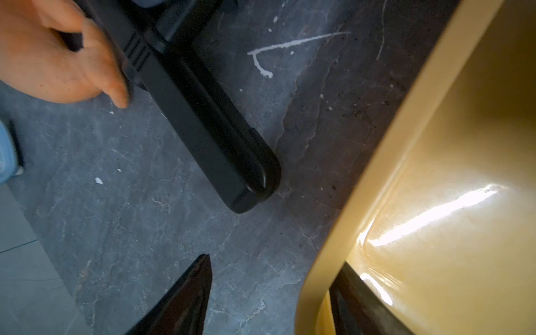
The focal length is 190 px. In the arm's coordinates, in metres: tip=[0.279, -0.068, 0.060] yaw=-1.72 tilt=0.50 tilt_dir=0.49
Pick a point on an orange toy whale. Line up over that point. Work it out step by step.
Orange toy whale: at (58, 74)
Spot straight below the gripper: (287, 227)
Error right in the picture ≈ -0.176 m
Error up in the picture ≈ 0.111 m
Picture right, in the arm's axes = (cos(yaw), sin(yaw)) = (cos(-1.72), sin(-1.72)) = (-0.149, -0.989)
Picture up, in the arm's axes = (-sin(yaw), cos(yaw)) = (0.989, -0.149)
Move = error right × picture right + error up × picture up = -0.176 × (-0.149, -0.989) + 0.111 × (0.989, -0.149) = (0.136, 0.158) m
New position = tip + move = (0.279, -0.068) + (0.136, 0.158) = (0.415, 0.090) m
Length of the move = √(0.136² + 0.158²) = 0.208 m
Already lined up (within 0.02 m)? 0.208 ≥ 0.02, so no
